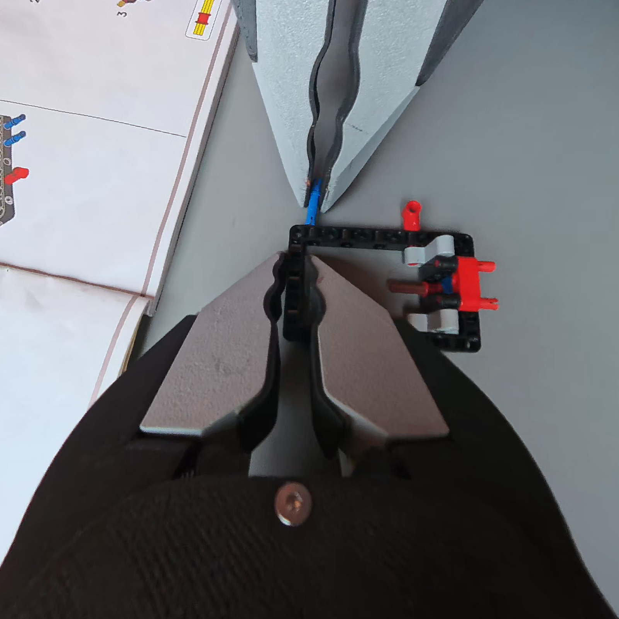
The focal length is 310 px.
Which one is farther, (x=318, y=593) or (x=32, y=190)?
(x=32, y=190)

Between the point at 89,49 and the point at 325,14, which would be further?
the point at 89,49

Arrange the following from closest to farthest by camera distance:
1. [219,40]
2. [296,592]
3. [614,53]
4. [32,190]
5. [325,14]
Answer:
[296,592]
[325,14]
[32,190]
[219,40]
[614,53]

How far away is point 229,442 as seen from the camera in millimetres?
69

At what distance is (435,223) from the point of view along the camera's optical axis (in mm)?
161

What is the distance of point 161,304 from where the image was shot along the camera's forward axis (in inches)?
5.69

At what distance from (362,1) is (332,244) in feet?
0.29

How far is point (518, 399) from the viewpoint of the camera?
0.497 feet

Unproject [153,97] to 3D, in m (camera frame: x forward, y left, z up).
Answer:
(0.154, 0.084, 0.114)

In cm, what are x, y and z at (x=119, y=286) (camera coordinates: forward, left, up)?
(14.0, 8.9, 1.2)

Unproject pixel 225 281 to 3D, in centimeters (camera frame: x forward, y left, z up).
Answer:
(14.9, 4.1, 1.5)

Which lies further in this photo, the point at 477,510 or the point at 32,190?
the point at 32,190

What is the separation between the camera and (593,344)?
158mm

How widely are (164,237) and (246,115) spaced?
8.2 centimetres

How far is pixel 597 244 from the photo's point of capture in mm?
166

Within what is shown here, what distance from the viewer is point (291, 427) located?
0.14 m

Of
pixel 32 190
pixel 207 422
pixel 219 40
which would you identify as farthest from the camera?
pixel 219 40

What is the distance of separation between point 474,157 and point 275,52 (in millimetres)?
122

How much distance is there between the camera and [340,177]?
0.13 meters

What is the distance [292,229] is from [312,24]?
7.6 cm

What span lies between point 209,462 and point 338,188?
12.2cm

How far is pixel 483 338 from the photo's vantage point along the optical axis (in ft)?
0.51

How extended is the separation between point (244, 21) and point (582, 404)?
21.1cm
